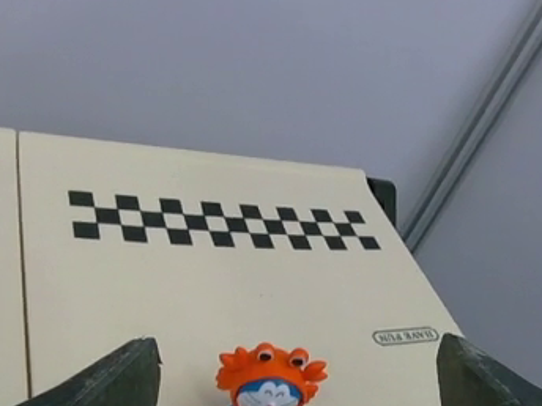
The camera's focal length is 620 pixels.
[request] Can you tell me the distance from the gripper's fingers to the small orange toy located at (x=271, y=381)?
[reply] about 78 millimeters
